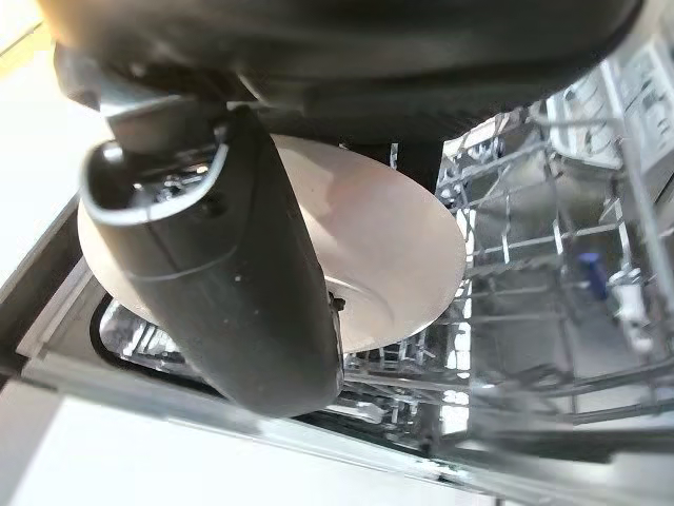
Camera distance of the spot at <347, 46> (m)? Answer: 0.044 metres
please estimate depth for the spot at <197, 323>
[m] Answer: 0.062 metres
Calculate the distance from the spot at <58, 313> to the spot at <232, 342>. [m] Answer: 0.250 metres
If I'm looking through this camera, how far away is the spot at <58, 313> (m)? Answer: 0.235 metres
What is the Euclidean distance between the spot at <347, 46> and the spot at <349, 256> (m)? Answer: 0.061 metres
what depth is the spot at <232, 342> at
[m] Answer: 0.066 metres
